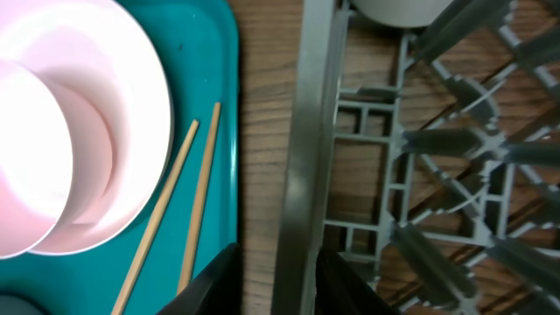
[request] My fingers need to get to the rack seen at (301, 131). Left or right, up or down, forward or back, by how much each? (Unit: inches) Count left and up and forward as positive.
[reply] (-0.3, +1.6, +0.4)
